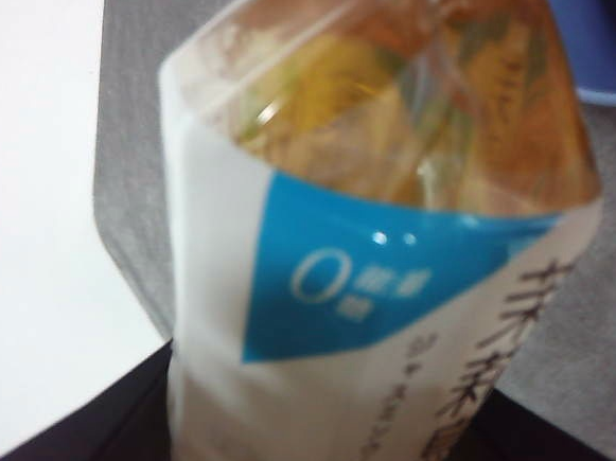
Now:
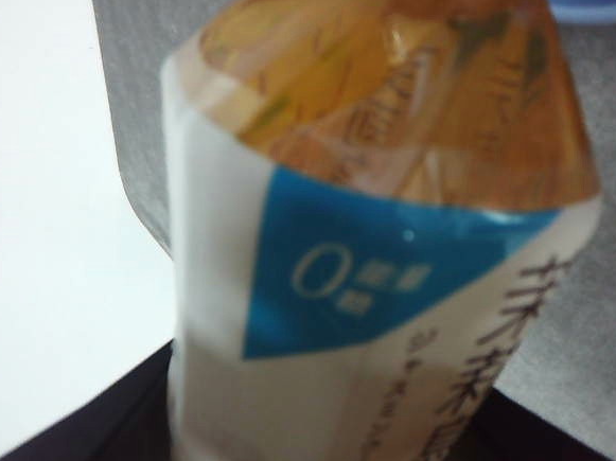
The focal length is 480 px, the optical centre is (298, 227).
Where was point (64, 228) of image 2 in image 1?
[24, 244]
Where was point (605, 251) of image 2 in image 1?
[573, 315]
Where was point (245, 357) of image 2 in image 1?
moved
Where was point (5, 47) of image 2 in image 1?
[8, 57]
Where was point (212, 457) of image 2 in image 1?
moved
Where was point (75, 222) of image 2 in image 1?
[38, 239]
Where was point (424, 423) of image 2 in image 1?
on the gripper
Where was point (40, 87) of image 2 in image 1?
[34, 101]
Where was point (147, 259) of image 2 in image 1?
[106, 287]
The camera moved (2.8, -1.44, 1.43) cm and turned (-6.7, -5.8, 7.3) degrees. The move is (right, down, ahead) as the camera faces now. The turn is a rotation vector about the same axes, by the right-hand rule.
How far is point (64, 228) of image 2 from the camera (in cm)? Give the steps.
In image 1: (24, 244)
Lens distortion: small
Corrected for the turn = (24, 244) rotated by (6.7, 5.8, -7.3) degrees = (86, 218)
Shift in x = 86 - 64 = 22 px
Pixels from centre = 86 - 298 = -212 px
Depth = (focal length * move right - pixels from centre * move ahead) / shift = (480 * 2.8 - (-212) * 1.43) / 22 = (1344 - (-303.16)) / 22 = 1647.16 / 22 = 74.9 cm
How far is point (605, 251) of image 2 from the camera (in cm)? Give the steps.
In image 1: (573, 315)
Lens distortion: small
Corrected for the turn = (573, 315) rotated by (6.7, 5.8, -7.3) degrees = (644, 221)
Shift in x = 644 - 605 = 39 px
Pixels from centre = 644 - 298 = 346 px
Depth = (focal length * move right - pixels from centre * move ahead) / shift = (480 * 2.8 - 346 * 1.43) / 39 = (1344 - 494.78) / 39 = 849.22 / 39 = 21.8 cm
